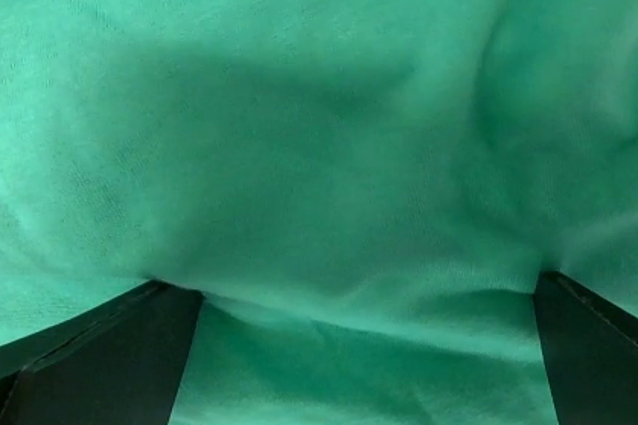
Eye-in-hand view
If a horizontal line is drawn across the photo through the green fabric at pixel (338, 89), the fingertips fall below it.
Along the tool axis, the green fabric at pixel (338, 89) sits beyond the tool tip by 1.8 centimeters.
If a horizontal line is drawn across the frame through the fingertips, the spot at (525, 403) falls below it.
